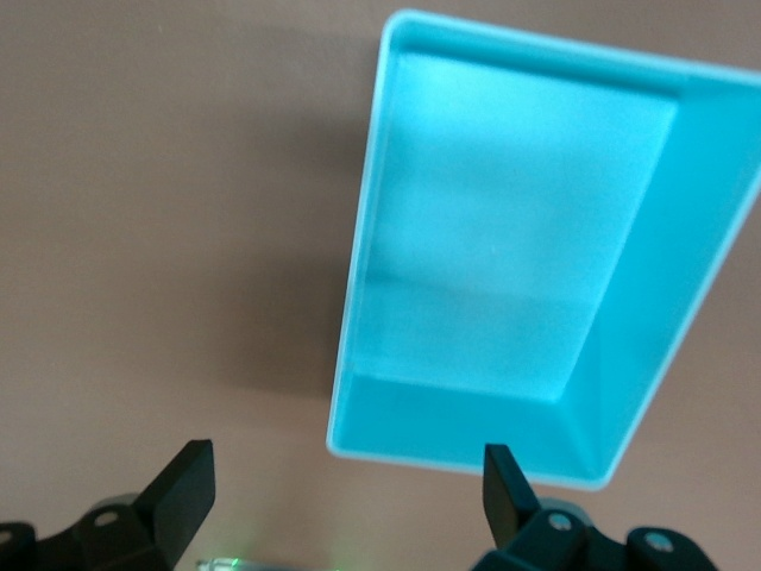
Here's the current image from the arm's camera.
sideways move to the box at (648, 309) = 9 inches to the right
Image-frame vertical shift to point the fingers at the box at (648, 309) = up
